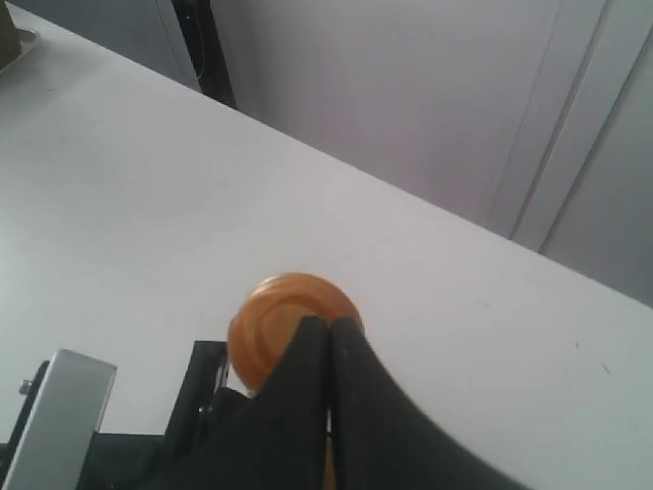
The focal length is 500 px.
Prompt: Depth estimate for the spot at pixel (65,443), please. Give it in inches. Just the number.
Response: 6.9

Prompt: Say whether the spot at pixel (52,34) sits closer to the lens than the spot at pixel (378,405) does. Answer yes or no.
Response: no

Prompt: what is distance of the spot at pixel (378,36) to the camera
Give it in inches. Just the number.
Response: 36.7

Prompt: Work out how far the spot at pixel (530,348) is from the camera's viewpoint. Give it in inches. Just the number.
Response: 15.7

